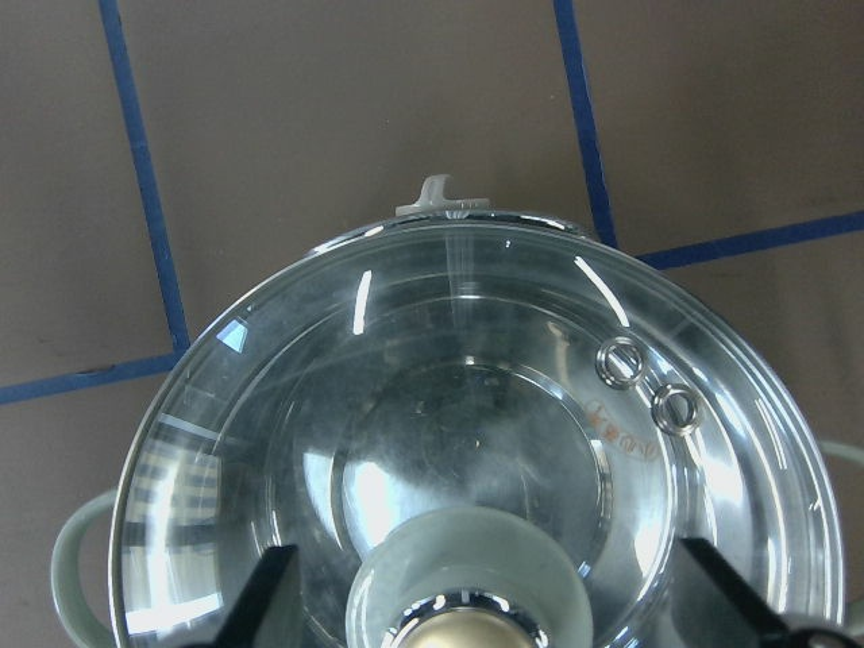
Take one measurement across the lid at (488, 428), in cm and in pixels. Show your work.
Real span ≈ 21.5 cm
Endpoints: (141, 428), (808, 429)
Apparent span = √((808 - 141)² + (429 - 428)²) = 667 px
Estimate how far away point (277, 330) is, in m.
0.213
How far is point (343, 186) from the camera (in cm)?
33.8
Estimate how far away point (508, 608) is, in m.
0.156
